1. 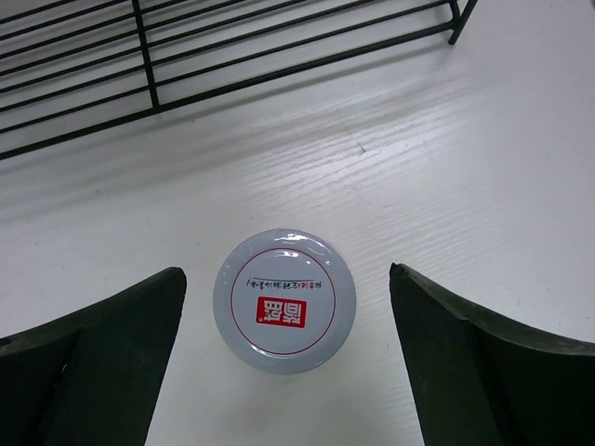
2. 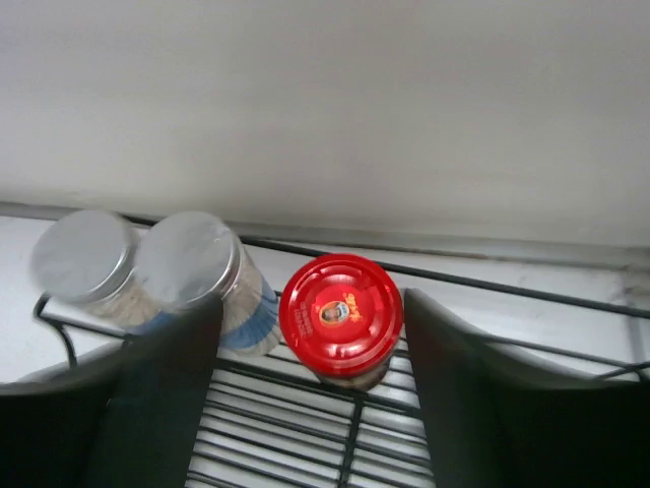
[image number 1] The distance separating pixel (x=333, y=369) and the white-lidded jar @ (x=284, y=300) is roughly 11.1 cm.
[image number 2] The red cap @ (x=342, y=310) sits 21.9 cm from the camera.
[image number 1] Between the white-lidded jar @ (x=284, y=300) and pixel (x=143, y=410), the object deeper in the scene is the white-lidded jar @ (x=284, y=300).
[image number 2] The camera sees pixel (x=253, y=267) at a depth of 25.0 cm.
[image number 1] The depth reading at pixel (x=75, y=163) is 26.9 cm.
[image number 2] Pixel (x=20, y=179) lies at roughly 56.5 cm from the camera.
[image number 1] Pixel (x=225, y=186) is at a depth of 25.7 cm.
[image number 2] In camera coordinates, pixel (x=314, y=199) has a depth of 50.1 cm.
